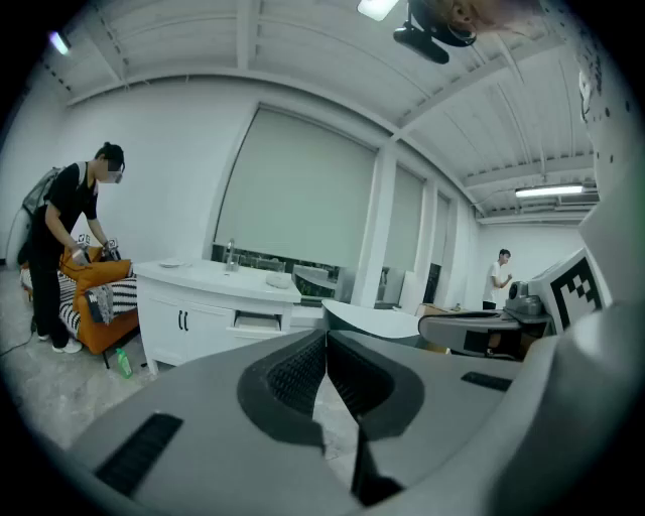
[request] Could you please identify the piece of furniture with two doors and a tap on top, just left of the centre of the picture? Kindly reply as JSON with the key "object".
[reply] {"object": "cabinet with a sink"}
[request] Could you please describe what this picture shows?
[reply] This is a wide fisheye view, with a grey gripper in the foreground, of a bright white room where one person leans over an orange armchair on the left and another stands in the background on the right.
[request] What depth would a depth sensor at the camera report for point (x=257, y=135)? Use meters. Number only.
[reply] 1.24
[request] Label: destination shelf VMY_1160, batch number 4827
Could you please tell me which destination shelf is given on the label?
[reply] Shelf VMY_1160
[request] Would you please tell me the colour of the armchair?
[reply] The armchair is orange.
